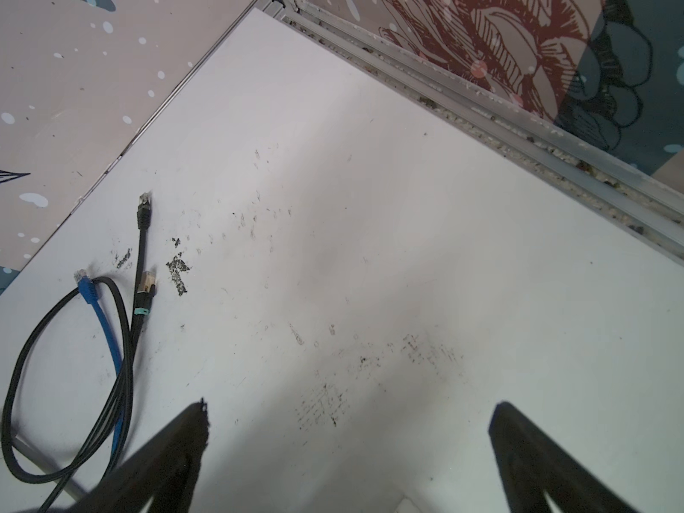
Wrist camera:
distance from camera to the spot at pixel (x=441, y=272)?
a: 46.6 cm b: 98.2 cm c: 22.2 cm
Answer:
c: 22.2 cm
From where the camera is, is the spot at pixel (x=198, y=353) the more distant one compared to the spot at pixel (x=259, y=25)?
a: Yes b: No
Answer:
b: No
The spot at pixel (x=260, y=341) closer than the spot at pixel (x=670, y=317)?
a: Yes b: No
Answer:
b: No
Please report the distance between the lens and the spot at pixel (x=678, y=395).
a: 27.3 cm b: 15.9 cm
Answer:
b: 15.9 cm
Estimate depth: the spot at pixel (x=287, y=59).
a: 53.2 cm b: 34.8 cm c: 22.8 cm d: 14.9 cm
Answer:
b: 34.8 cm
